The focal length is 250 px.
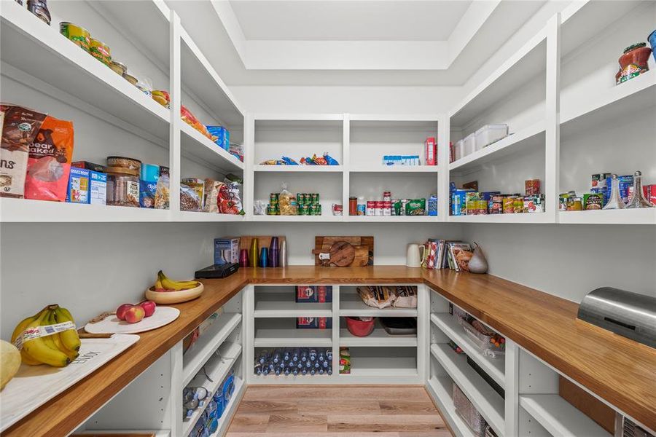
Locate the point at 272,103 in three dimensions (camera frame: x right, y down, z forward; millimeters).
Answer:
(-541, -1122, 2428)

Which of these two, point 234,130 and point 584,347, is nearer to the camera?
point 584,347

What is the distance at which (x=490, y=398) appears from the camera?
134 cm

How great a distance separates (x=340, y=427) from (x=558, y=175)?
1.85m

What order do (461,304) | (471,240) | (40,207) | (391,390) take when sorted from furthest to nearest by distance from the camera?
(471,240) → (391,390) → (461,304) → (40,207)

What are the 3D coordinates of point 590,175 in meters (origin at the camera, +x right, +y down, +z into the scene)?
(1.33, -0.22, 1.27)

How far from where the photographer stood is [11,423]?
1.74 ft

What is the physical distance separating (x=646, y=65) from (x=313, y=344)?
2.27 metres

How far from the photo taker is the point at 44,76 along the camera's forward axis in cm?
84

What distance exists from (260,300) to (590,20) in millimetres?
2685

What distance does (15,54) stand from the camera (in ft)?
2.39

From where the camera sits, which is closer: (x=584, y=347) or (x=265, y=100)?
(x=584, y=347)

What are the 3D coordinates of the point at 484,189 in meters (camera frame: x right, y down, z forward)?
(1.33, -0.25, 2.13)

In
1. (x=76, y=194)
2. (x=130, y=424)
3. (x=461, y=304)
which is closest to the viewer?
(x=76, y=194)

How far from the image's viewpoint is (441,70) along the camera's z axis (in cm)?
211

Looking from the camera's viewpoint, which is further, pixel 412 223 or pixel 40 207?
pixel 412 223

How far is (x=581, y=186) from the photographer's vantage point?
4.32ft

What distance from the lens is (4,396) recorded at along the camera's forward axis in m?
0.61

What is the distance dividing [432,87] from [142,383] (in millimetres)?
2970

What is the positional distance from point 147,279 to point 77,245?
1.46 feet

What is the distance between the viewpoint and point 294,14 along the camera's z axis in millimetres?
1863

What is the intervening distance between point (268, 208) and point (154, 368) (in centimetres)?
148

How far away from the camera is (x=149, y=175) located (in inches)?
44.9
